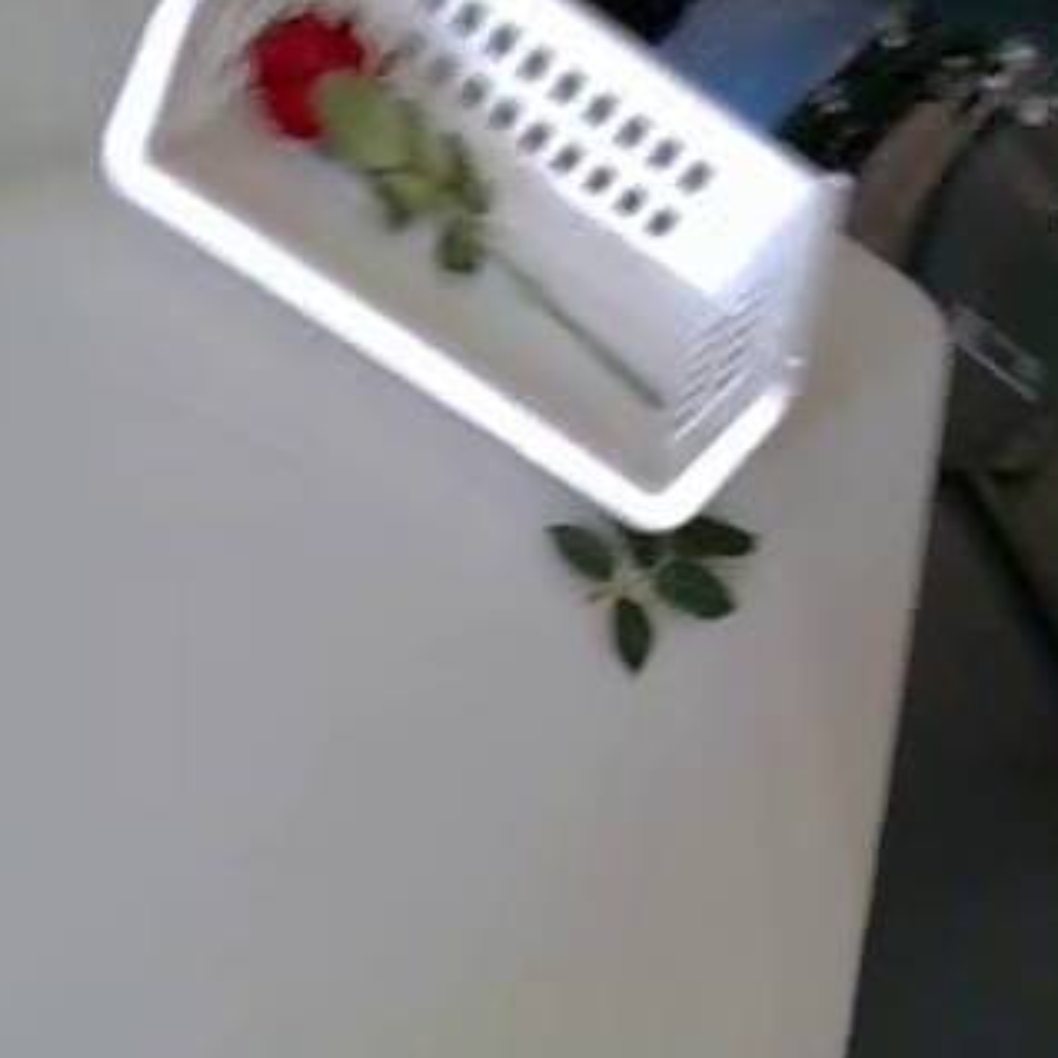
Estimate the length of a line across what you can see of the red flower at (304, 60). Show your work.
Real size: about 6.5 cm
Opposite edges: (268, 115), (333, 19)
Size in the image = sqrt((333 - 268)^2 + (115 - 19)^2) = 116 px
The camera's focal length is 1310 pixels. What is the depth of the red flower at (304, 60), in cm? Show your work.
Distance = focal length * real size / size in the image = 1310 * 6.5 / 116 = 73.4 cm
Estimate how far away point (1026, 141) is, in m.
3.308
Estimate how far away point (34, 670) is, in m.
0.535
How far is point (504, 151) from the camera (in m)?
0.868
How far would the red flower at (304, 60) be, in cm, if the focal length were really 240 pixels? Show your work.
Distance = focal length * real size / size in the image = 240 * 6.5 / 116 = 13.4 cm
